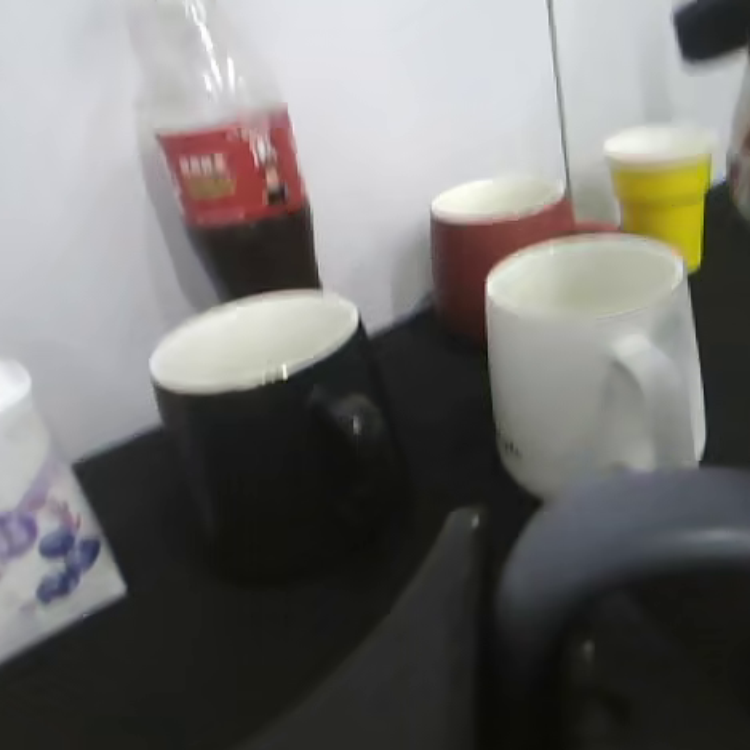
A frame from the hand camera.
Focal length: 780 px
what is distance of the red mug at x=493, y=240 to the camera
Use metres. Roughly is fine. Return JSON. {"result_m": 0.42}
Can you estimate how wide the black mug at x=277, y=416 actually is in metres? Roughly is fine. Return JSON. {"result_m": 0.08}
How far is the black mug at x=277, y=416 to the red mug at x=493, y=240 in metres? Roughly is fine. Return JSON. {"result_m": 0.19}
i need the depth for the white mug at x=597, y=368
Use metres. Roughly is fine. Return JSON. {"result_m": 0.29}
